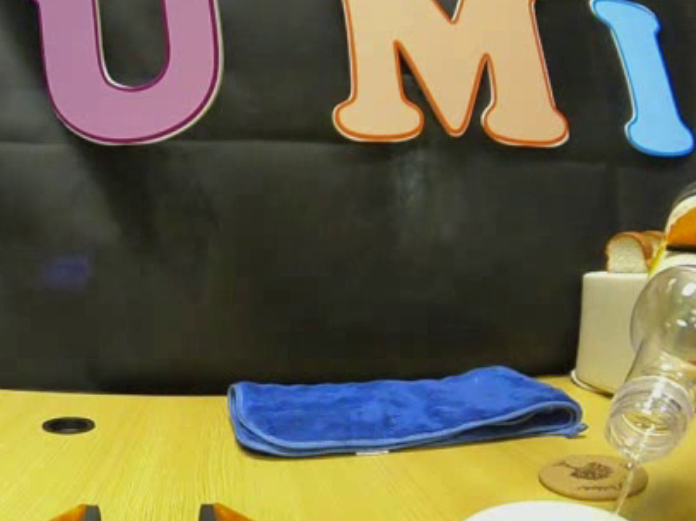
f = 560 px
How far away from the viewer does the point at (279, 87) sit in centimetres?
=> 60.8 cm.
Work out how far the point at (436, 55) is from the camera's viewpoint. Give it in centimetres.
=> 63.0 cm.
The point at (40, 16) — depth in centimetres?
=> 54.9 cm.
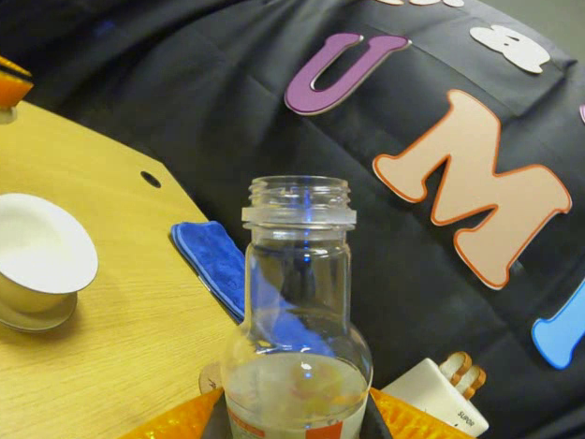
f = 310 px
How far away from the viewer does the point at (428, 106) sit in centimetres?
=> 55.7 cm.
Work out how far the point at (441, 435) is from the camera's viewpoint. Give it in centimetres.
=> 7.4 cm.
The point at (389, 83) — depth in centimetres?
=> 59.0 cm.
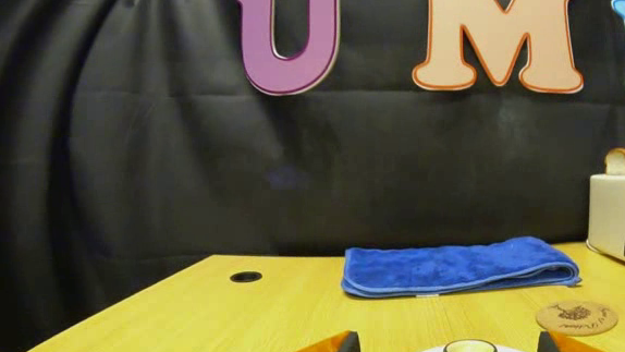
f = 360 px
How far away from the viewer does the point at (563, 71) sit in centimetres?
=> 47.9 cm.
Work out how far the point at (370, 310) is from the camera's viewpoint. Give it in centimetres.
=> 39.1 cm.
The point at (481, 95) — depth in centimetres?
=> 53.7 cm.
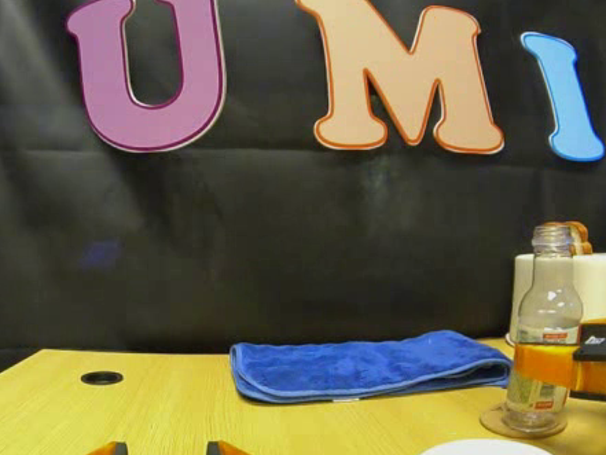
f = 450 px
How far away from the viewer does the point at (250, 33) sit in centimetres?
=> 61.4 cm.
Work out how far the point at (455, 265) is from the camera's viewpoint. Give it in centimetres.
=> 66.6 cm.
The point at (267, 52) — depth in centimetres?
=> 61.7 cm.
